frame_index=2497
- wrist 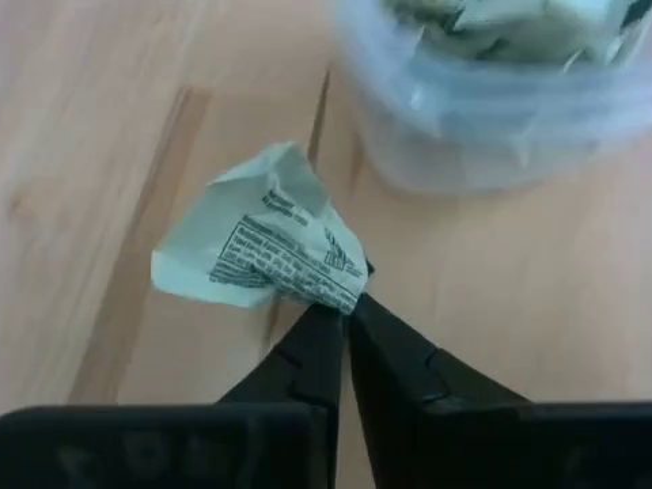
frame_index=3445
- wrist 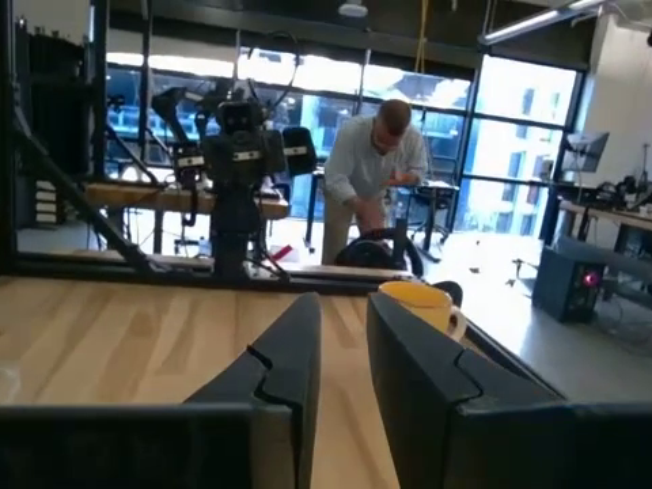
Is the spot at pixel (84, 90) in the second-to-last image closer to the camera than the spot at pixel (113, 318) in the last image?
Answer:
Yes.
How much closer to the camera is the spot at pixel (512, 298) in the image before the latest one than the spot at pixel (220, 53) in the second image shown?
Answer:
166.7 in.
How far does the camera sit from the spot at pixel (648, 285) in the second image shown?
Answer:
133.0 in.
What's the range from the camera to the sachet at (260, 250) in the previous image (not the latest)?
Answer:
4.0 in.
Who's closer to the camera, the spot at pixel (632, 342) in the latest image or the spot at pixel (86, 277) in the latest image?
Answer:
The spot at pixel (86, 277) in the latest image.
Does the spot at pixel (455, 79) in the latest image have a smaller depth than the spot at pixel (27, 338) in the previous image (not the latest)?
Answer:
No.
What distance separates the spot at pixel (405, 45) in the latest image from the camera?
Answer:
180.0 in.
